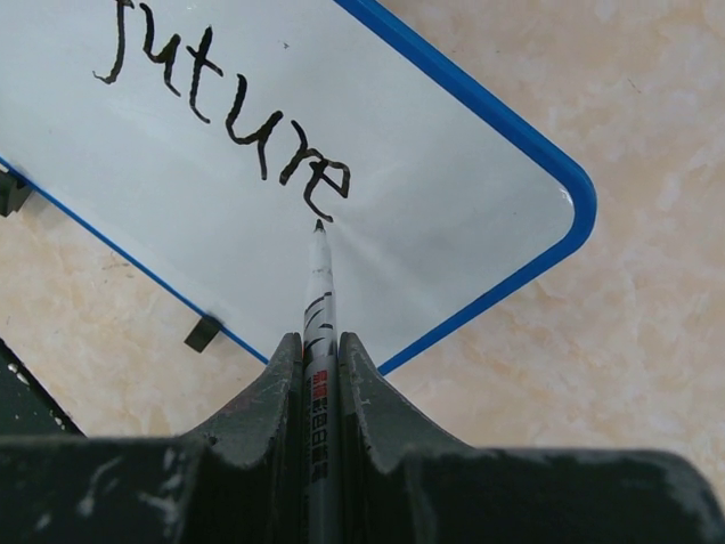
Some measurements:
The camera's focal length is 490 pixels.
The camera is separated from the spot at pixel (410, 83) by 14 centimeters.
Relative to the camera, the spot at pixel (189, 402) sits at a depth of 32 centimeters.
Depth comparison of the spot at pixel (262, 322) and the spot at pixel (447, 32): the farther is the spot at pixel (447, 32).
